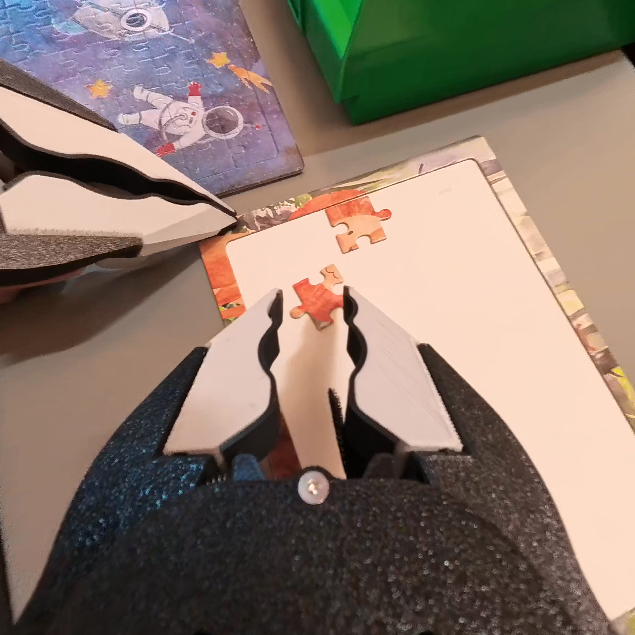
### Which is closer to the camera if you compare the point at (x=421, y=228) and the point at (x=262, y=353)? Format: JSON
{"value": "point at (x=262, y=353)"}

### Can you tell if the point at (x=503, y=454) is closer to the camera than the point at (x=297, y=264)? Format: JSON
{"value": true}

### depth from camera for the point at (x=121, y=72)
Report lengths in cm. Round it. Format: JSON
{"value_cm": 19}

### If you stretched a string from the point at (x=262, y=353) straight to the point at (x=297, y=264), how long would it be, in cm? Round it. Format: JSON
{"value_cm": 9}

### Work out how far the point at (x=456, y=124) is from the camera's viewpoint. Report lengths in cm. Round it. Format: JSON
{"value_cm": 20}

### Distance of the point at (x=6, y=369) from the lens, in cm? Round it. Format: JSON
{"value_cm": 16}

